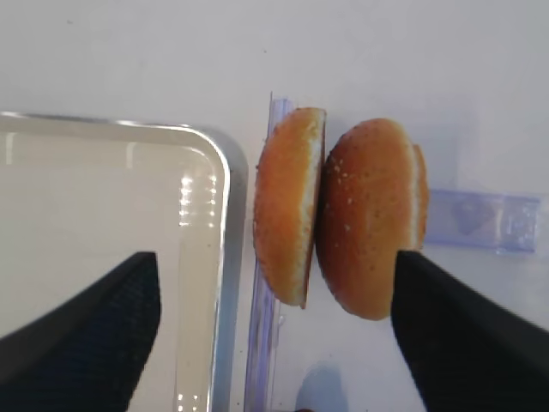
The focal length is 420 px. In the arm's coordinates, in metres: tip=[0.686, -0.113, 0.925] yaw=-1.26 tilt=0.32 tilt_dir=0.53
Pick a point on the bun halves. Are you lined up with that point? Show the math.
Bun halves: pixel (346, 214)
Spot straight below the gripper: (282, 249)
Offset right in the picture ≈ 0.026 m
Offset up in the picture ≈ 0.013 m
Picture right, in the arm's axes = (cos(yaw), sin(yaw)) = (cos(-1.26), sin(-1.26)) = (0.306, -0.952)
Picture up, in the arm's axes = (-sin(yaw), cos(yaw)) = (0.952, 0.306)
Move = offset right × picture right + offset up × picture up = 0.026 × (0.306, -0.952) + 0.013 × (0.952, 0.306) = (0.020, -0.021) m
Target = tip + move = (0.686, -0.113) + (0.020, -0.021) = (0.706, -0.134) m
Length of the move = √(0.020² + (-0.021)²) = 0.029 m
Lined up (within 0.02 m)? 0.029 ≥ 0.02, so no
